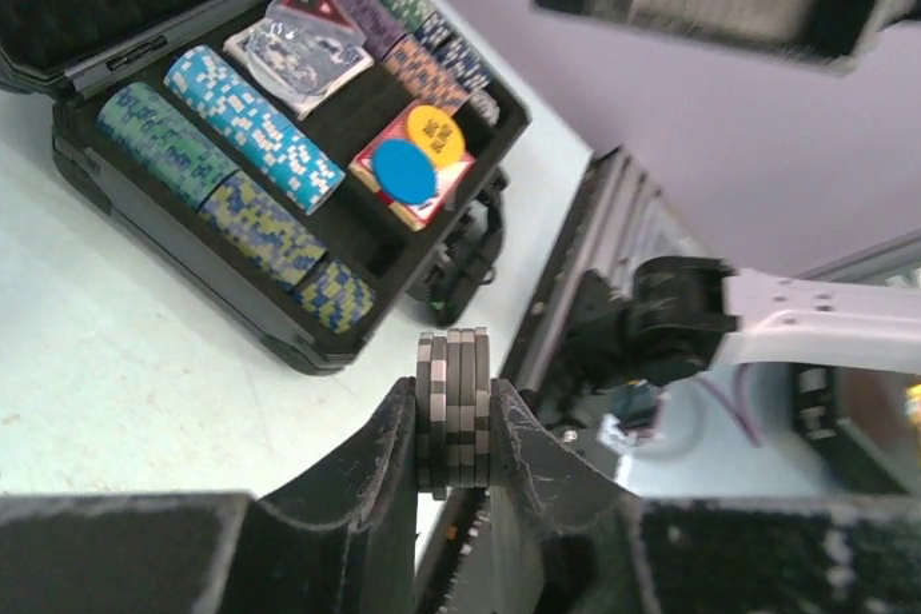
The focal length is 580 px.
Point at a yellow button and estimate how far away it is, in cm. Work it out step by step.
Pixel: (435, 136)
Endpoints: (412, 110), (459, 157)
Size in the image = √((459 − 412)² + (157 − 110)²) = 66 px
Real size ≈ 4.9 cm
Depth = focal length × real size / size in the image = 580 × 4.9 / 66 = 43.1 cm
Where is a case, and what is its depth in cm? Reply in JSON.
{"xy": [51, 47], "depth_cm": 30.1}
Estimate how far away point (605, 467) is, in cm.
50.8
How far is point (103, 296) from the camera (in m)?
0.33
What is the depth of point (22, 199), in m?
0.32
